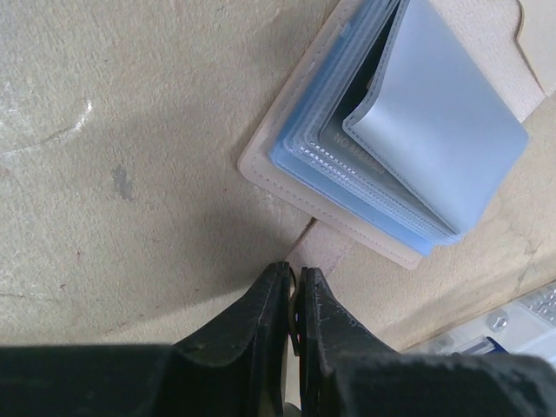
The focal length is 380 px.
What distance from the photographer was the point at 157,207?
0.12 metres

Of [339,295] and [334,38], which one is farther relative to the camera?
[339,295]

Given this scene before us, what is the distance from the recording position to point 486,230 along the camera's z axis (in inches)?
7.57

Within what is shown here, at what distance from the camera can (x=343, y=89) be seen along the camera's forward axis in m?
0.12

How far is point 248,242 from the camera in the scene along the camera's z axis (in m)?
0.14

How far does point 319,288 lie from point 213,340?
4.3 centimetres

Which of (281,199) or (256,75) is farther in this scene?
(281,199)

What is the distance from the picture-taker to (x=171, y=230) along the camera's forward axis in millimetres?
130

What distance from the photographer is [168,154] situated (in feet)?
0.39

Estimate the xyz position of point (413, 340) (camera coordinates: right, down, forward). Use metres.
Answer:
(0.078, 0.076, 0.209)

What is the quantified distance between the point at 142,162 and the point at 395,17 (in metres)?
0.09

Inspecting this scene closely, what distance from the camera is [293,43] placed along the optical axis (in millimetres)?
118

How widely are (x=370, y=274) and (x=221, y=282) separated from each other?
0.07 metres

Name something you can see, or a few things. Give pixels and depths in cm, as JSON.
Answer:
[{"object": "narrow tan strip", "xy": [321, 247], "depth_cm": 15.6}, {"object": "holder", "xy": [428, 139], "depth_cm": 11.7}]

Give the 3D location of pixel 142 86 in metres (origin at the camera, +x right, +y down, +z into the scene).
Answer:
(-0.038, -0.034, 0.109)

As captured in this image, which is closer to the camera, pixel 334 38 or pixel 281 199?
pixel 334 38

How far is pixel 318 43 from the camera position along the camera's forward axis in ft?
0.40

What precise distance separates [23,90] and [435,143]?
0.388ft
